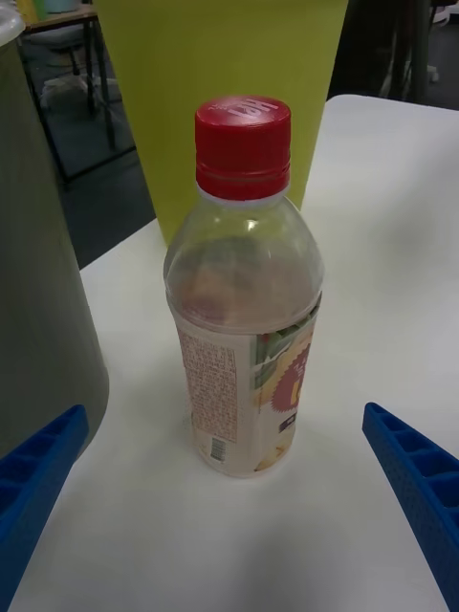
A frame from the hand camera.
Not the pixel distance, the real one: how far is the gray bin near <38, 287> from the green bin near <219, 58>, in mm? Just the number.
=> 189
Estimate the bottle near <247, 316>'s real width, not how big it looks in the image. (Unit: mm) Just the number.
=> 64
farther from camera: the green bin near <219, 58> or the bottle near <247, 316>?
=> green bin
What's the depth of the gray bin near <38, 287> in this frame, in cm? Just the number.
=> 17.1
